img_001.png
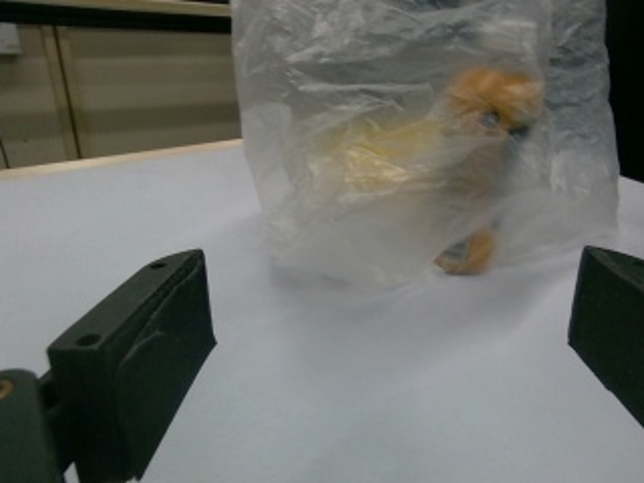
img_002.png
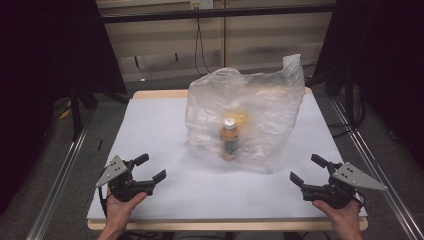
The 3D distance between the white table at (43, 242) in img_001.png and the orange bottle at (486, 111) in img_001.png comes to 30.4cm.
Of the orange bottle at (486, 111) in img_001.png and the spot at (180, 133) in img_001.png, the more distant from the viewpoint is the spot at (180, 133) in img_001.png.
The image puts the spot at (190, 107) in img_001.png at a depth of 159.4cm.
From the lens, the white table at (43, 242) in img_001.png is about 30.9cm away.
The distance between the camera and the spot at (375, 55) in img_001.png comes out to 23.6cm.
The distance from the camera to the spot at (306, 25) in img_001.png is 23.6cm.
